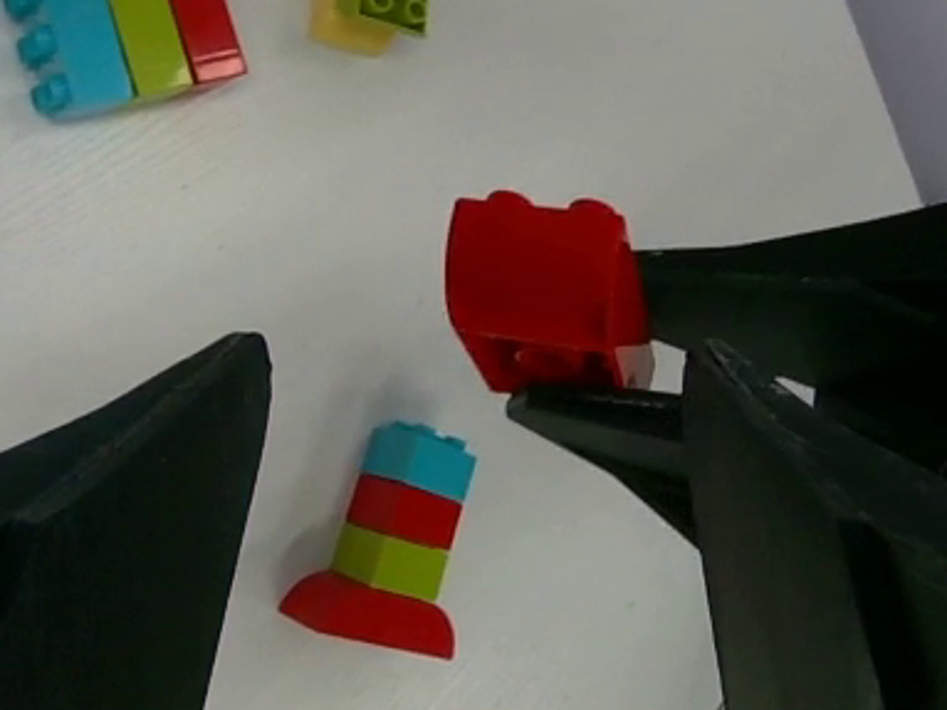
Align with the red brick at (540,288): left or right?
Right

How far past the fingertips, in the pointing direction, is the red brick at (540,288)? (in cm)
2.0cm

